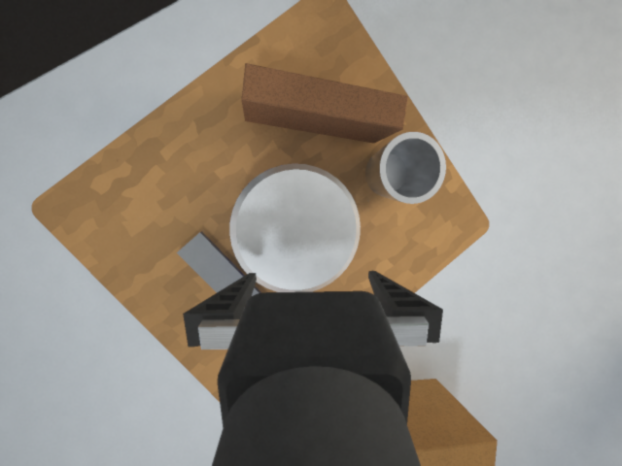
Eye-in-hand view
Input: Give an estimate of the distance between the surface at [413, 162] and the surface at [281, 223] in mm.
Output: 109 millimetres
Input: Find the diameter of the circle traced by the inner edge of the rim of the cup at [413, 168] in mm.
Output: 38 millimetres
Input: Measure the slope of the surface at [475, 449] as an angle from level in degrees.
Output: 1 deg
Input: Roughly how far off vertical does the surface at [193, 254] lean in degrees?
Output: 90 deg
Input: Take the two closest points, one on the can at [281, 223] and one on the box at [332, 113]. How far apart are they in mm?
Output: 27 millimetres
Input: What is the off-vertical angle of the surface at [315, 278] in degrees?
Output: 90 deg
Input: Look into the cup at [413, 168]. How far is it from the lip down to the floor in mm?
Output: 38 millimetres
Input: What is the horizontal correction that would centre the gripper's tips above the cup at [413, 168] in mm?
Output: 93 millimetres
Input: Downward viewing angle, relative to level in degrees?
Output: 79 deg
